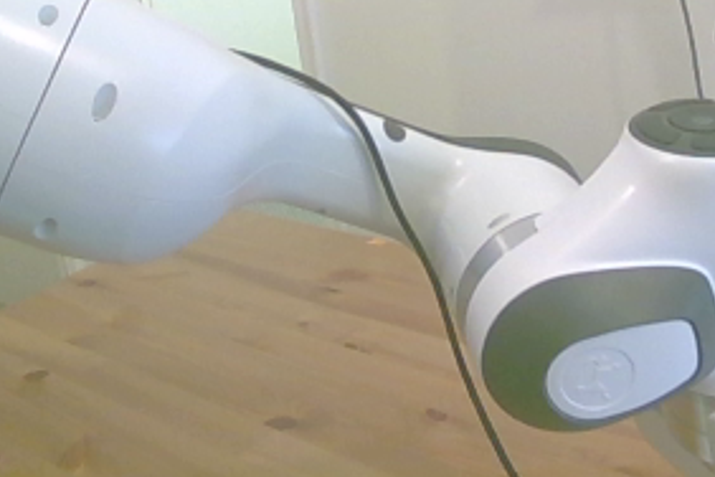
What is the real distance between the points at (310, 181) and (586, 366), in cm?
16.4
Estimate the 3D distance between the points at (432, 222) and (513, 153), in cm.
5.9
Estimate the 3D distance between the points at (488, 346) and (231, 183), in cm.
13.6
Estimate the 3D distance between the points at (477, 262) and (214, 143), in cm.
15.2
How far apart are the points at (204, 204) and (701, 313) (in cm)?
21.9
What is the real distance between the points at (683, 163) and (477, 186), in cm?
11.9
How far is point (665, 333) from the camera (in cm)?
43.3
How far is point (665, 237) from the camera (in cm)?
44.2
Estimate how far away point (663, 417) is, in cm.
59.2
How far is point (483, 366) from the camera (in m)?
0.452
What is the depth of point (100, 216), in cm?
37.6
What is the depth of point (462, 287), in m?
0.480
